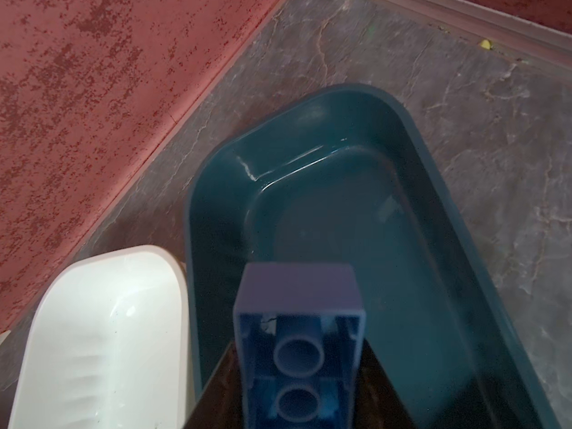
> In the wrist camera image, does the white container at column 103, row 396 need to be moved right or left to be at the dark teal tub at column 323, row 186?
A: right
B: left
A: right
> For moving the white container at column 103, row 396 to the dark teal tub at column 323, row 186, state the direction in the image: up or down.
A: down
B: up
B: up
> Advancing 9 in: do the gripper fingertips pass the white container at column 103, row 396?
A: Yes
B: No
A: Yes
